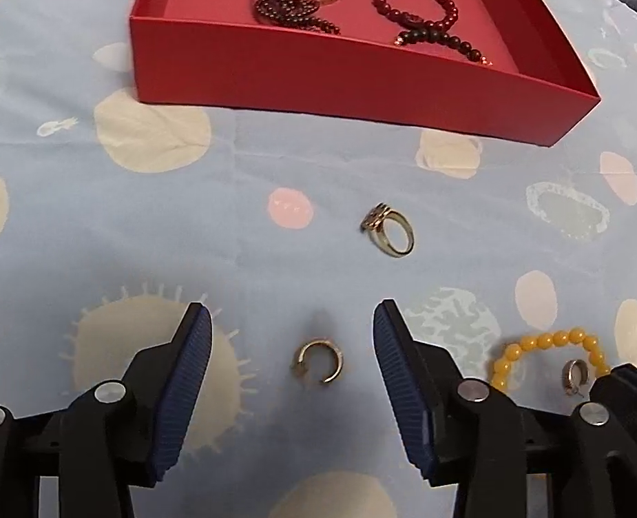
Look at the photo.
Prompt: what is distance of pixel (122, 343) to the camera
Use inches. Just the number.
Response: 5

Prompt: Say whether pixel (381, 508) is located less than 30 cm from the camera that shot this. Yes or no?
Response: yes

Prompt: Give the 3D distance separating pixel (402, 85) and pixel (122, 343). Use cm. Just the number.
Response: 16

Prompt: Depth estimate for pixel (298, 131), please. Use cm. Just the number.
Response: 19

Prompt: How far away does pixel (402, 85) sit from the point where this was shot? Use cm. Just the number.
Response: 18

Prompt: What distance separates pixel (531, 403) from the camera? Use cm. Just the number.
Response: 17

